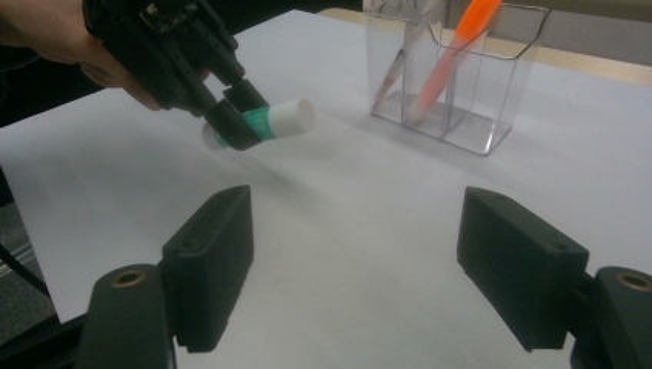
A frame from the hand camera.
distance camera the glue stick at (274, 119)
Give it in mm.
roughly 240 millimeters
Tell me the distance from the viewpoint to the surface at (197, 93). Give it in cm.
roughly 22.1 centimeters
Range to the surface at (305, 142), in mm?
roughly 326 millimeters
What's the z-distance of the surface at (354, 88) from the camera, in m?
roughly 0.392 meters
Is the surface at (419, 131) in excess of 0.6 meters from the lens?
no
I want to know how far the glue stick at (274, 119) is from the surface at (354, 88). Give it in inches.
roughly 7.1 inches
